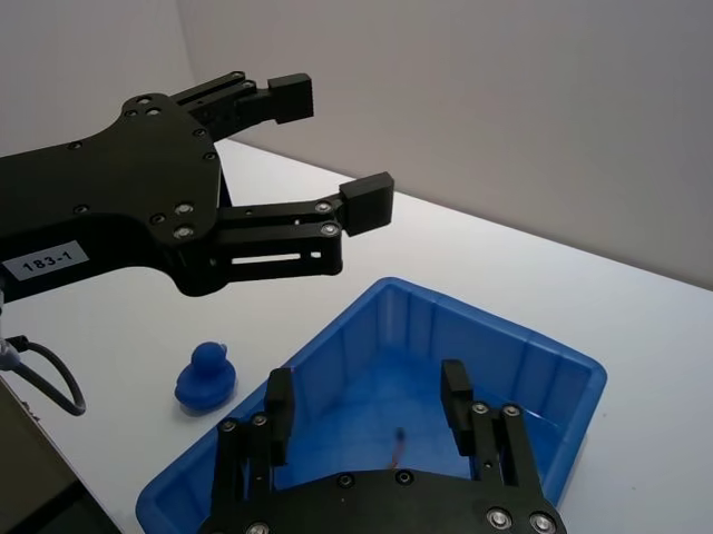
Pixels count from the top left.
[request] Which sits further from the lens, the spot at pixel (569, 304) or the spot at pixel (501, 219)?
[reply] spot at pixel (501, 219)
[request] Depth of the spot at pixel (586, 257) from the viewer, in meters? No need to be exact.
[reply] 0.50
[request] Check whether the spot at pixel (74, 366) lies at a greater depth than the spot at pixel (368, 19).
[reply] no
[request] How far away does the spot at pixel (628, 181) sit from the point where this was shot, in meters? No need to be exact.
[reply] 0.45
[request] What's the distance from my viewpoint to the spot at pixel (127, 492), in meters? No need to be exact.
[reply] 0.31
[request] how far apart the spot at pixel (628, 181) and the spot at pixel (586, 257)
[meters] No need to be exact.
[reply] 0.09
